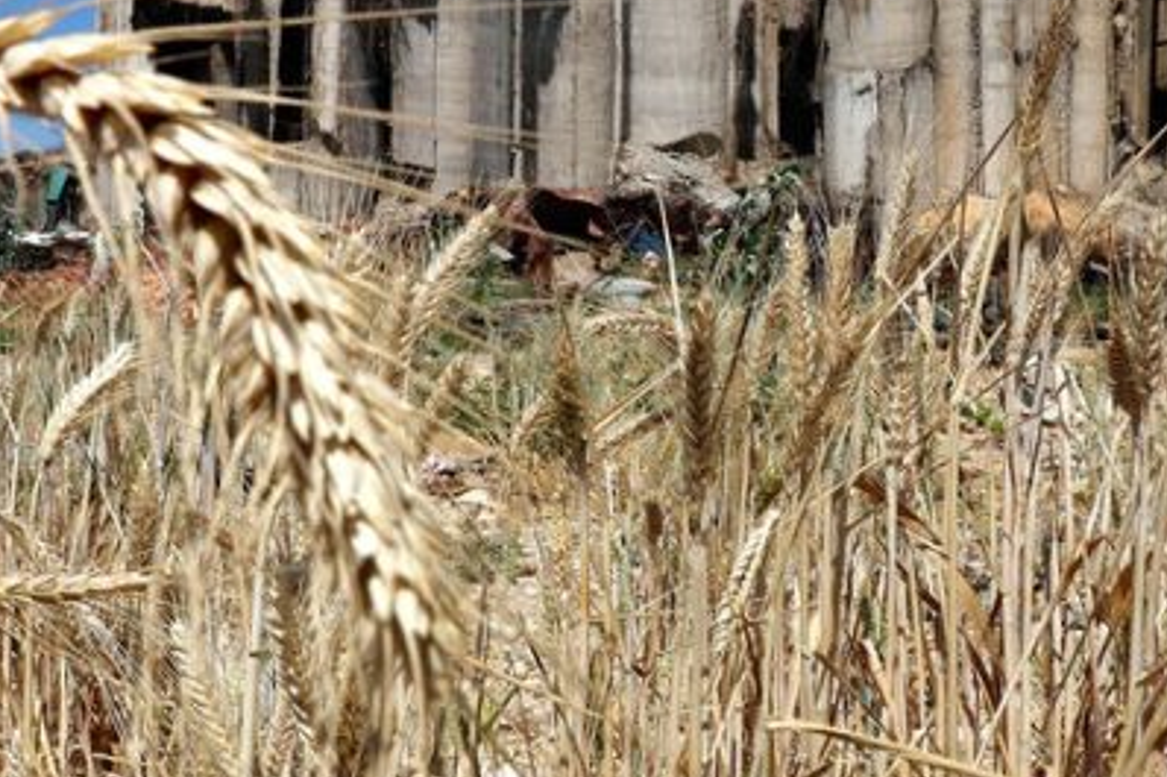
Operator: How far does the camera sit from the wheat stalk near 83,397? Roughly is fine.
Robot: Its depth is about 145 cm.
